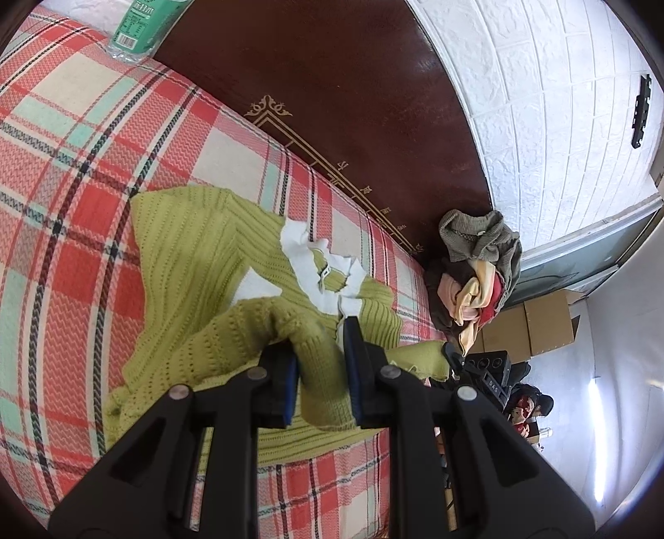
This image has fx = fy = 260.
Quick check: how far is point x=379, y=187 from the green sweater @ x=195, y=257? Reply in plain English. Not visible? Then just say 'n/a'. ~35.6 cm
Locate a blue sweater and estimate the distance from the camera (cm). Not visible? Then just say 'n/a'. n/a
